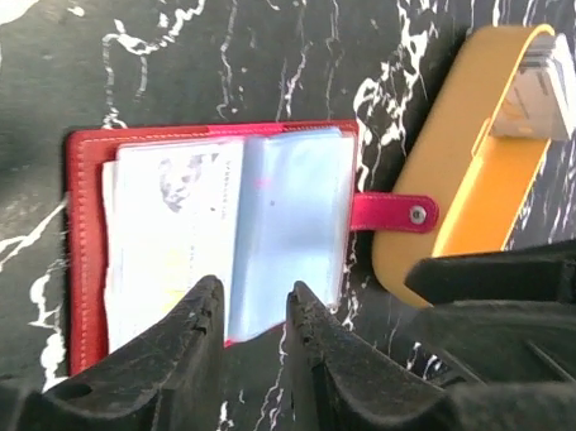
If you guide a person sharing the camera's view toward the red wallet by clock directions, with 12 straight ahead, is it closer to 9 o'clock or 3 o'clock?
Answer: 3 o'clock
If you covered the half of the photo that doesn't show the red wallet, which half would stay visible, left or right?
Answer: right
